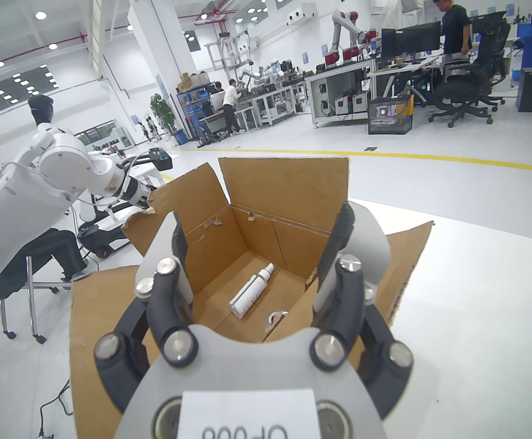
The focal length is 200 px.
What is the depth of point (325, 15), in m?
4.657
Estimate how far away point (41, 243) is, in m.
1.486
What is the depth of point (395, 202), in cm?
147.7
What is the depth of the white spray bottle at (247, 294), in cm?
44.5
